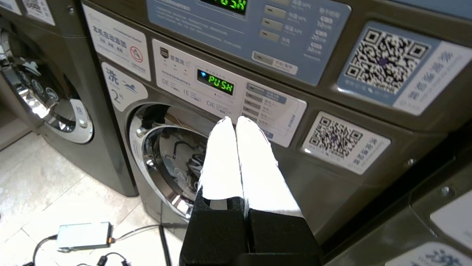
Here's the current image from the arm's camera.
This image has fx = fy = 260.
1. What is the maximum extent of the power adaptor @ 83,235? Use millimeters. Just the number.
229
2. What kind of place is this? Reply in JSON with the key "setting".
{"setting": "laundry room"}
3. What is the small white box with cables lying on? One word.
Floor
4. How wide do my fingers need to spread to hold the power adaptor @ 83,235? Use millimeters. Just the number.
108
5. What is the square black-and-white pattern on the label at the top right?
It is a QR code.
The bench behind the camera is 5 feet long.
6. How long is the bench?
The bench is 5 feet long.
